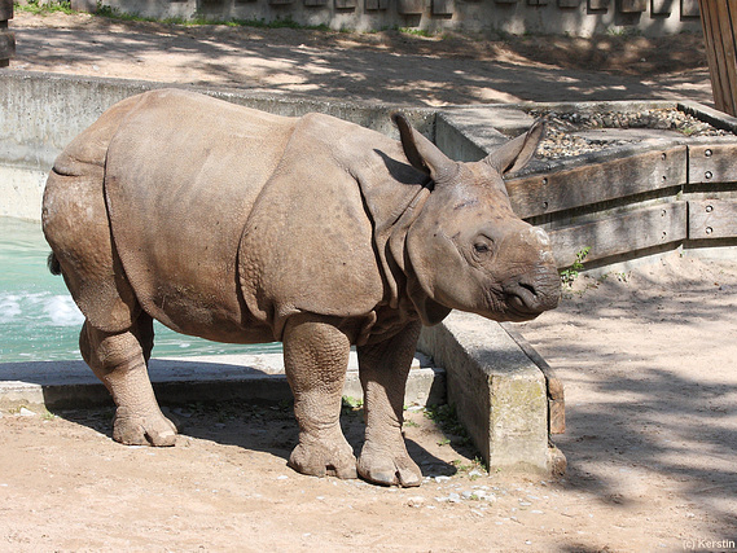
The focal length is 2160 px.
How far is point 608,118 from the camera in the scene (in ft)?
72.3

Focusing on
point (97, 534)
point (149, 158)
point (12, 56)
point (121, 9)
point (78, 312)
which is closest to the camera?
point (97, 534)

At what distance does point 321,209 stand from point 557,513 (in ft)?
5.60

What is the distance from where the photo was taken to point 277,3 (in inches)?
1548

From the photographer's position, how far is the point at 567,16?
130ft

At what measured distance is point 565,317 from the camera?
1655 cm

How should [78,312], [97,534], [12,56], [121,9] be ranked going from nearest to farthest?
1. [97,534]
2. [78,312]
3. [12,56]
4. [121,9]

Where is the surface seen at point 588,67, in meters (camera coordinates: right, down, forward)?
(3.85, -3.64, 37.79)

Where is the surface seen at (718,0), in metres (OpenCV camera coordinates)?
(3.85, -3.04, 23.79)

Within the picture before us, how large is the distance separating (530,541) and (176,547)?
1509 mm

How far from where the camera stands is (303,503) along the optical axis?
31.0 feet

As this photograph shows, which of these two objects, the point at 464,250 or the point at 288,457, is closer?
the point at 464,250

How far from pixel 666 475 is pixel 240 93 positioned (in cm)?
1090

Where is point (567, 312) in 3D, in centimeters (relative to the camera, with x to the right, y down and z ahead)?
(155, 28, 1682)

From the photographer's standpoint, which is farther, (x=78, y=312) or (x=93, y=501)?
(x=78, y=312)

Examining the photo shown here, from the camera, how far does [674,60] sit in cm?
3778

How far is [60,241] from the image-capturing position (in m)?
10.4

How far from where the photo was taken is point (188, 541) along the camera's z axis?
27.5 ft

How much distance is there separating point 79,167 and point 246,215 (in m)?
1.14

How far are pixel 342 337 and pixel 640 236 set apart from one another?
874cm

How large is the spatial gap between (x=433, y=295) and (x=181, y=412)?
3.39 metres

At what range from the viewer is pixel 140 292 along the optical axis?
33.6 ft

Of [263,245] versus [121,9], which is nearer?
[263,245]
